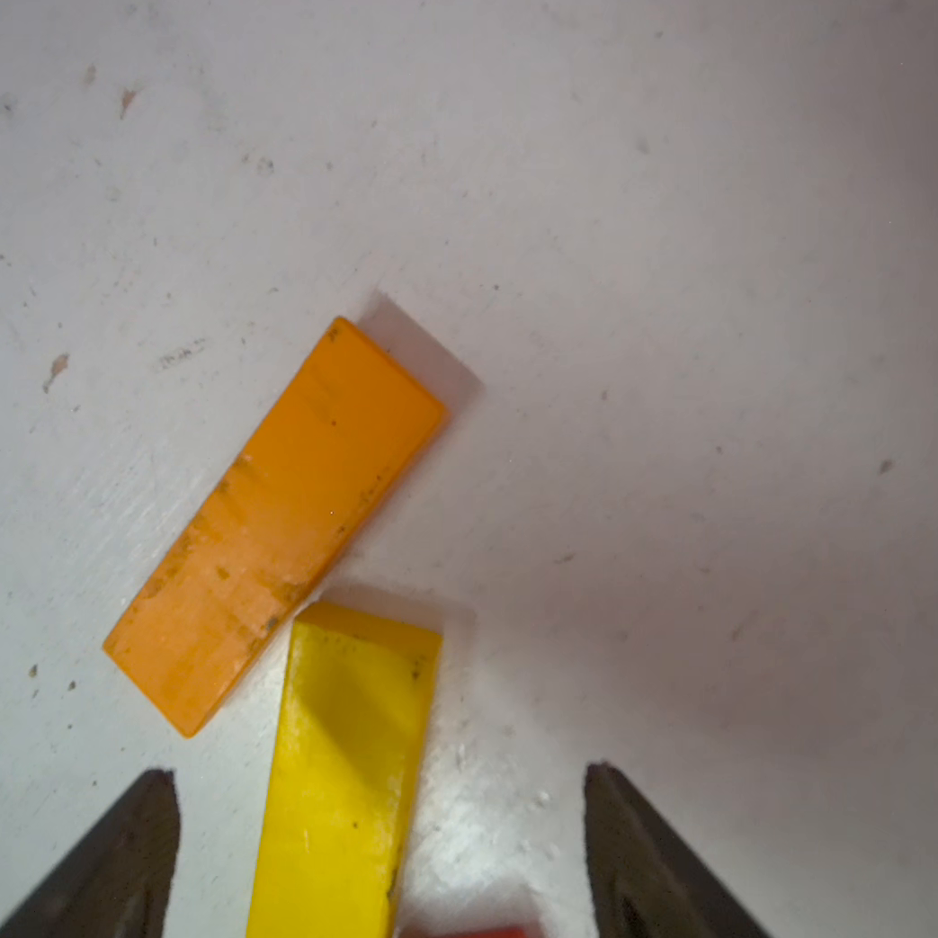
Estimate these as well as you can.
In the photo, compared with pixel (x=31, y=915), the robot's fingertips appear higher.
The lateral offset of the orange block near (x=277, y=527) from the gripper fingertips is 2.5 cm left.
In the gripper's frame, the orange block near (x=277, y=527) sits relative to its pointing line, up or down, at 2.0 cm up.
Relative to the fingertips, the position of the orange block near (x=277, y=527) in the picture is higher.
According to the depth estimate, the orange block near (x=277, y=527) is 12.5 cm from the camera.
